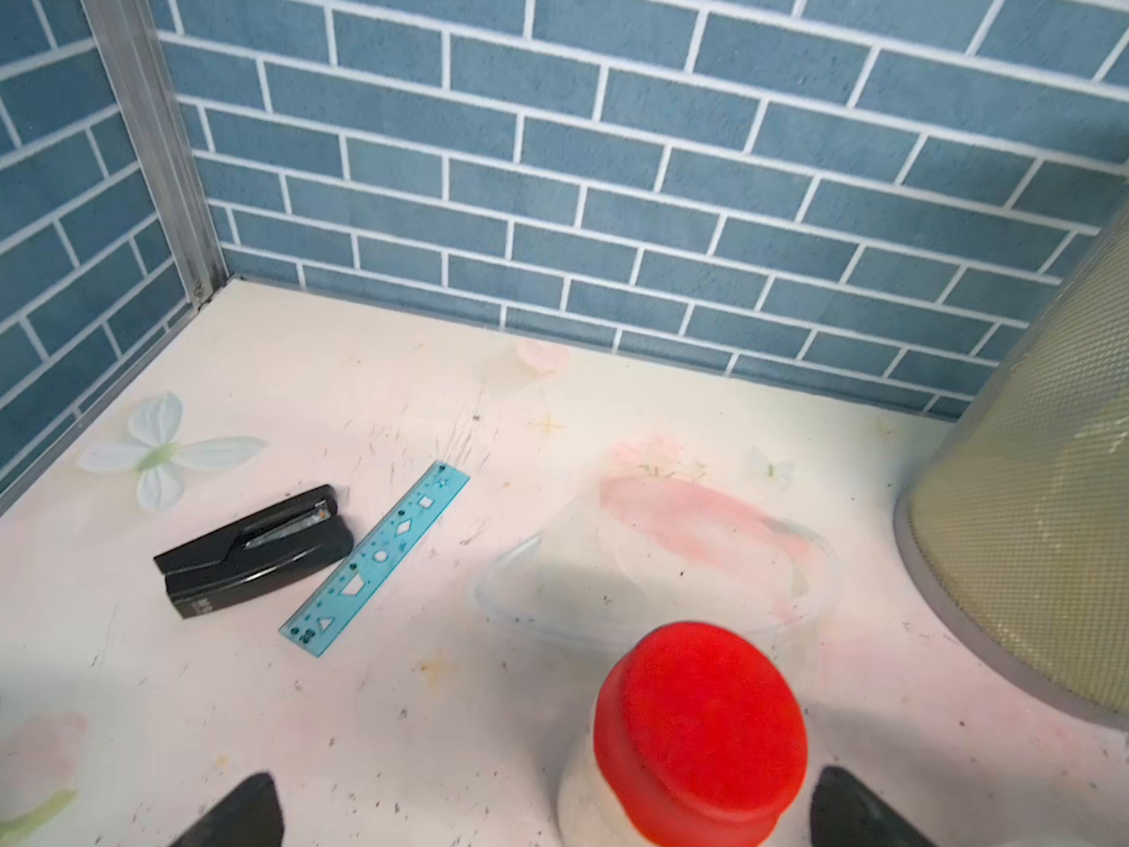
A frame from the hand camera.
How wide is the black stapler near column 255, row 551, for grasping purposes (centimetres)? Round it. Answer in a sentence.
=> Edge to edge, the black stapler near column 255, row 551 spans 4 centimetres.
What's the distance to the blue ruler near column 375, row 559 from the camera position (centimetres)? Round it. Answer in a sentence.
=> The blue ruler near column 375, row 559 is at a depth of 35 centimetres.
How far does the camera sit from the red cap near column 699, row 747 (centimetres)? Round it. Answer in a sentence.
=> Relative to the camera, the red cap near column 699, row 747 sits at a depth of 18 centimetres.
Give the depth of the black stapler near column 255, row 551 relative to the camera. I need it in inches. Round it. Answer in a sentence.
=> The black stapler near column 255, row 551 lies at roughly 13 inches from the camera.
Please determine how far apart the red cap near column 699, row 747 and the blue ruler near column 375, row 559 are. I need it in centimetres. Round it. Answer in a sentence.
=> The distance of the red cap near column 699, row 747 from the blue ruler near column 375, row 559 is about 24 centimetres.
